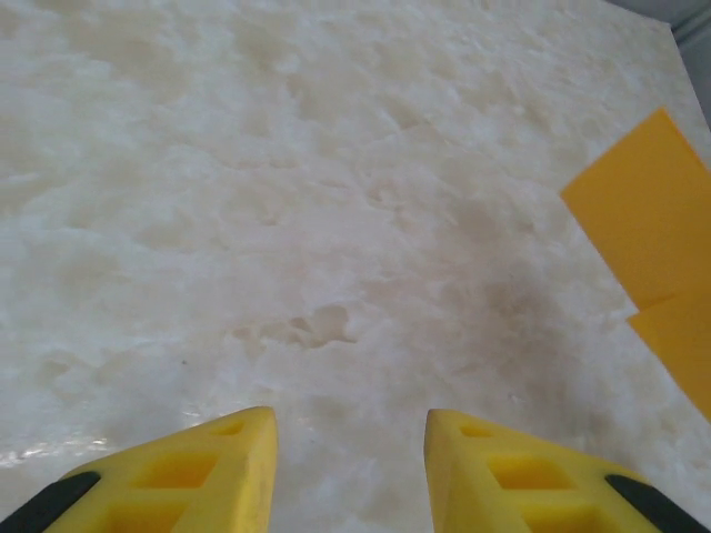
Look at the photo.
How far is the paper plane seen at (653, 222) displaced sideways from the gripper fingers? Roughly is fine. -> 188mm right.
